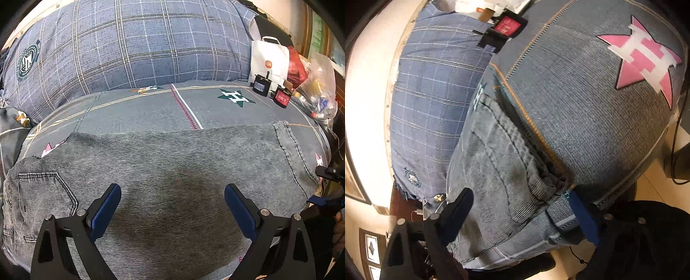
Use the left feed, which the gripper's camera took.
Operator: Estimate depth: the point at (117, 77).
Robot: 34.6 cm
Operator: How far does the camera sit from the bed at (138, 108)?
Robot: 26.6 cm
Operator: What distance separates the point at (139, 78) from the camera?
Robot: 37.6 cm
Operator: How far is the point at (214, 162) to the bed at (138, 108)?
Robot: 19.1 cm
